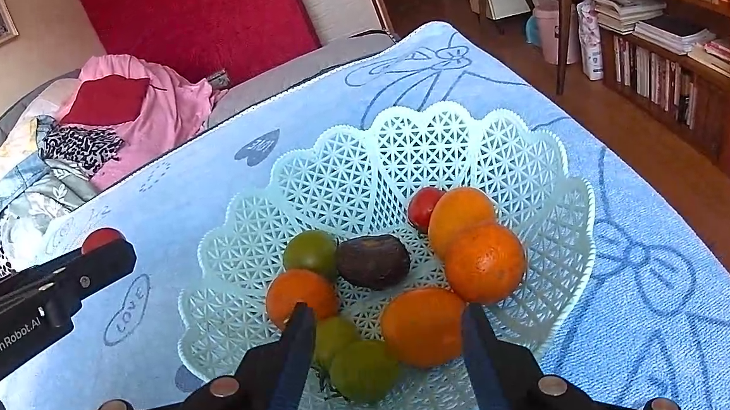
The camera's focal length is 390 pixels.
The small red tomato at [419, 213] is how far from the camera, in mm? Somewhere near 233 mm.
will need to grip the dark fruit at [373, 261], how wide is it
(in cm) 4.0 cm or so.
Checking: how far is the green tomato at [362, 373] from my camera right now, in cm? The depth is 15.5 cm.
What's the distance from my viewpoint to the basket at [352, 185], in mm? Around 273 mm.
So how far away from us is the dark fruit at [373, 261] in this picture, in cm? Roughly 20.5 cm.
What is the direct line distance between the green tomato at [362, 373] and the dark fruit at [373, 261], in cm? About 6.5 cm.
